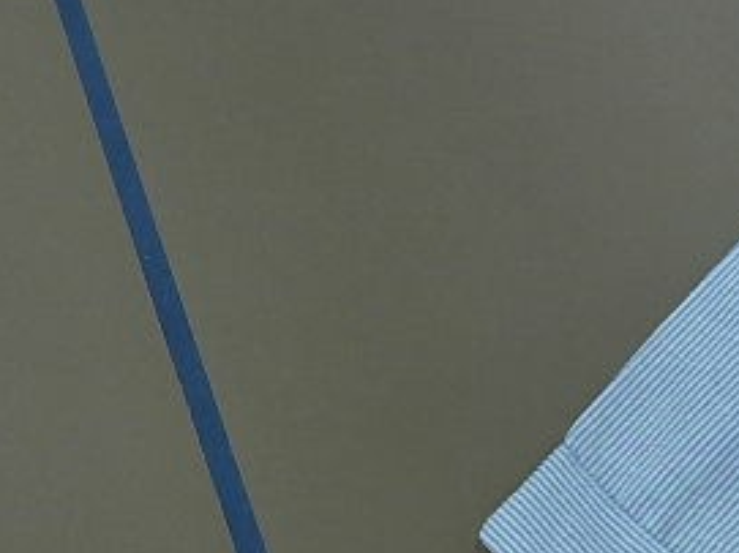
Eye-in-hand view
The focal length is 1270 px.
1. Where along the depth axis is the blue tape lines at pixel (208, 420), counting from the camera? No need to be exact.
456 mm
2. Kindly provide the distance between the blue tape lines at pixel (208, 420) and the point at (194, 102). No need to be exact.
127 mm
3. What's the camera's distance to the point at (508, 192)? No need to be exact.
472 mm
4. How long would a straight line from the point at (323, 480) to the point at (115, 475) be? No need to be exact.
74 mm
5. How far away from the viewer does the point at (115, 475) sit? No need to be exact.
453 mm
